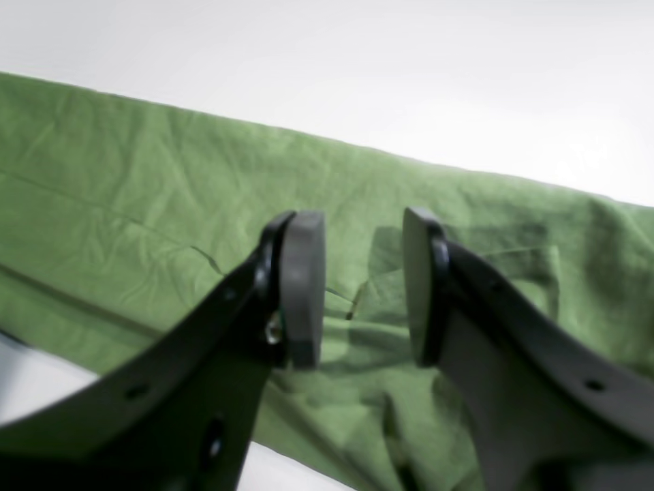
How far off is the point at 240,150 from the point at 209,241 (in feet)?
0.200

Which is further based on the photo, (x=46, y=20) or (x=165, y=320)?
(x=46, y=20)

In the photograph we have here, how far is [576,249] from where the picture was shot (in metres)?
0.191

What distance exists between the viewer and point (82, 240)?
0.820 ft

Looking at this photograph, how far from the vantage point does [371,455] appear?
0.182 meters

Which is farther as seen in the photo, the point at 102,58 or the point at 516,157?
the point at 102,58

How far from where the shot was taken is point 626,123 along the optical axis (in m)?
0.204

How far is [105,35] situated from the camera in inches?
11.92

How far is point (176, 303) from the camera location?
0.737 feet

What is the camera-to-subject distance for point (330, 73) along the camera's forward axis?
253mm

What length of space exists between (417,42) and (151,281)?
0.750 ft

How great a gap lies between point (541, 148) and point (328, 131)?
0.130m

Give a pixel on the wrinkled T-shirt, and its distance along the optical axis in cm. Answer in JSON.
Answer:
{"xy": [127, 191], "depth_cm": 25.3}

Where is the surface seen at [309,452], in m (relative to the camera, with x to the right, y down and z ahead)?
(-0.009, 0.107, 0.195)

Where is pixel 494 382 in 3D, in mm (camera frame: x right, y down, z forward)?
(32, 26, 69)

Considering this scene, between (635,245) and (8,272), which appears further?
(8,272)

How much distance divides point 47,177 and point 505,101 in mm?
305

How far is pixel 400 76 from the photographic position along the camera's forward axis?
241 millimetres
